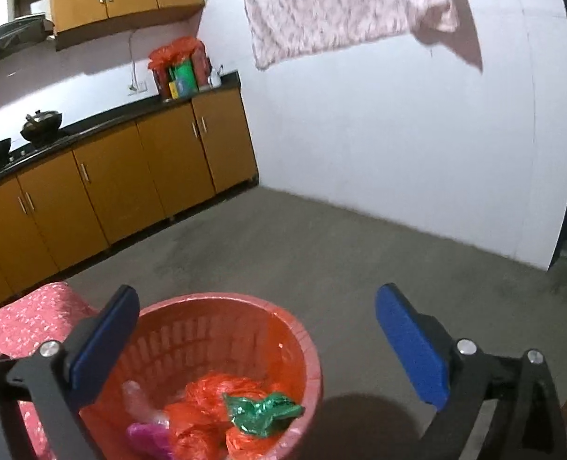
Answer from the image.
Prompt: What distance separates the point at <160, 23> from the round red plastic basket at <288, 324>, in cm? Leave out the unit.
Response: 241.6

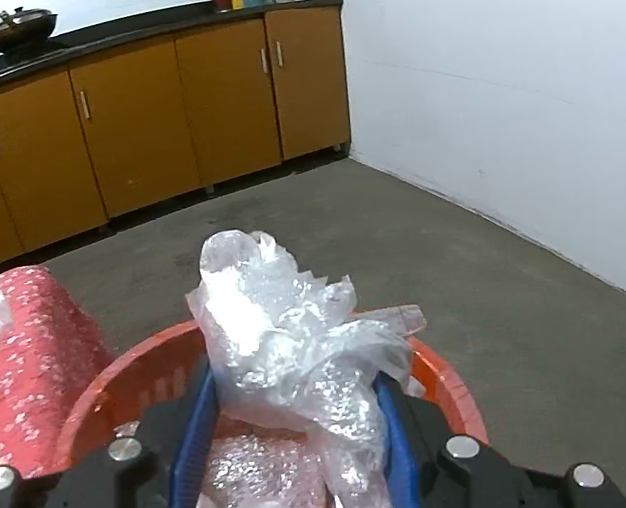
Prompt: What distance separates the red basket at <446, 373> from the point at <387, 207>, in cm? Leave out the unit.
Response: 135.9

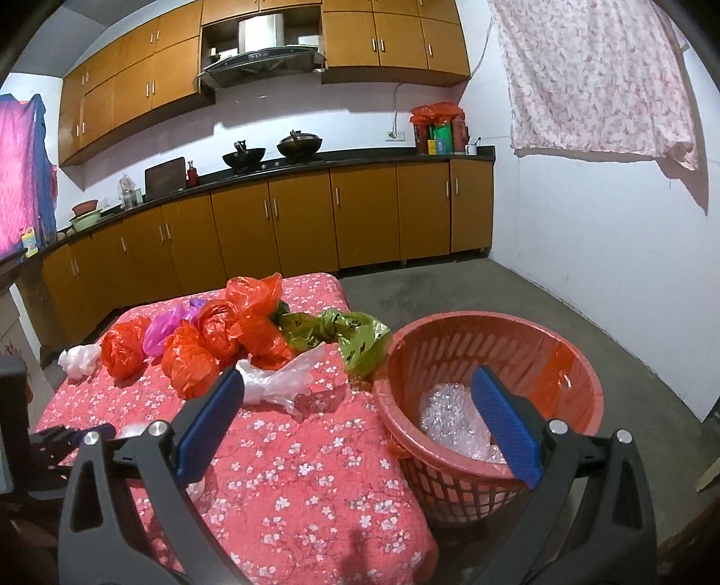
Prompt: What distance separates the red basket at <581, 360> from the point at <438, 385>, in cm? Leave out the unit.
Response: 22.9

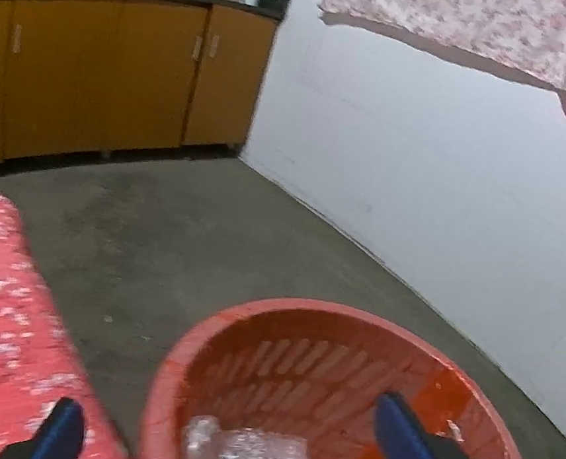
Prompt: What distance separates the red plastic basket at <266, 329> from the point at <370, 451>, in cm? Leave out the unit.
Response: 18.3

